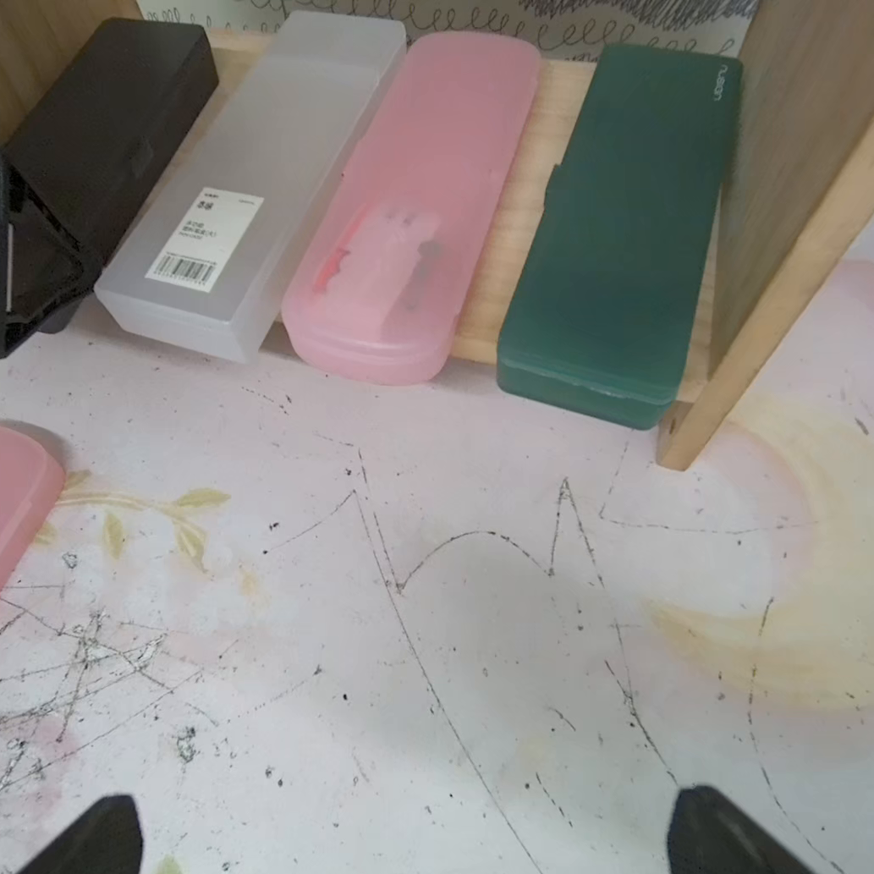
Q: Turning the camera which way, left or right, would succeed in moving the labelled frosted case seen at x=195, y=280 toward the centre of the frame? Answer in JSON.
A: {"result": "left"}
Q: Looking at this photo directly, which side of the picture is the dark green case seen at x=601, y=311 on, left or right? Answer in JSON.
A: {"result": "right"}
